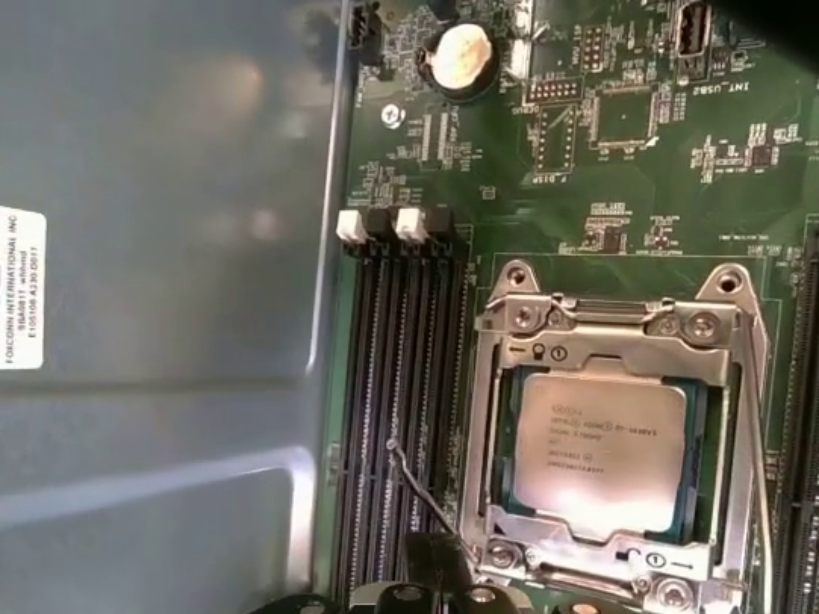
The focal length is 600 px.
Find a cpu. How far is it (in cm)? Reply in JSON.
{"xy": [600, 449], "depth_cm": 15.9}
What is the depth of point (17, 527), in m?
0.118
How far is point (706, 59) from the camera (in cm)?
15.5
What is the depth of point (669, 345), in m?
0.152
